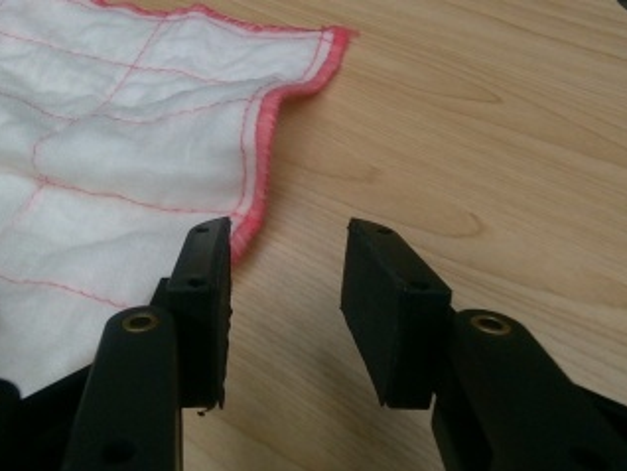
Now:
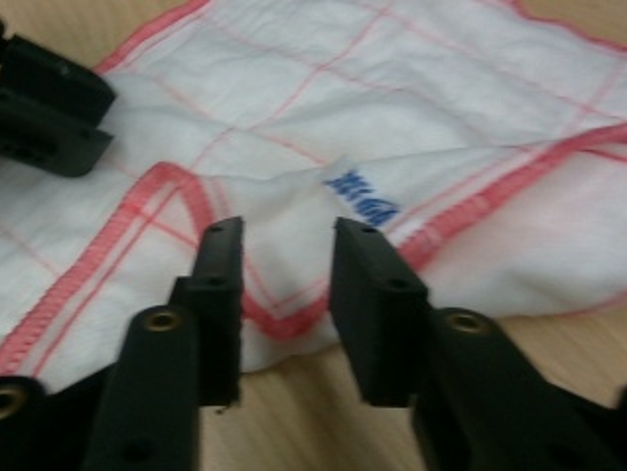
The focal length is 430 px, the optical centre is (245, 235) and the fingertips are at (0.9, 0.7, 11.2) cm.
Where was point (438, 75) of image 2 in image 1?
[24, 69]
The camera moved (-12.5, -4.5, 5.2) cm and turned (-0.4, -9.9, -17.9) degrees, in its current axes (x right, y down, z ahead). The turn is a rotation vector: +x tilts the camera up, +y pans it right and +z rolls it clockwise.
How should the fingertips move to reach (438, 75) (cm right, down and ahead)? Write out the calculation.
In image 1: (24, 69)
Lens distortion: small
With the camera's turn undone = (24, 69) rotated by (0.4, 9.9, 17.9) degrees = (166, 30)
Parallax in x = 166 − 438 = -272 px
Pixels from centre = 166 − 245 = -79 px
Depth = (focal length × move right − pixels from centre × move ahead) / parallax = (430 × (-12.5) − (-79) × 5.2) / (-272) = (-5375 − (-410.8)) / (-272) = -4964.2 / (-272) = 18.3 cm
Right of the camera = (x − centre x) × depth / focal length = (438 − 245) × 18.3 / 430 = 8.2 cm
Down from the camera = (y − centre y) × depth / focal length = (75 − 235) × 18.3 / 430 = -6.8 cm
Offset = (right, down, depth) − fingertips = (8.2, -6.8, 18.3) − (0.9, 0.7, 11.2) = (7.3, -7.5, 7.1) cm
Would closing now pinch that exact spot? no
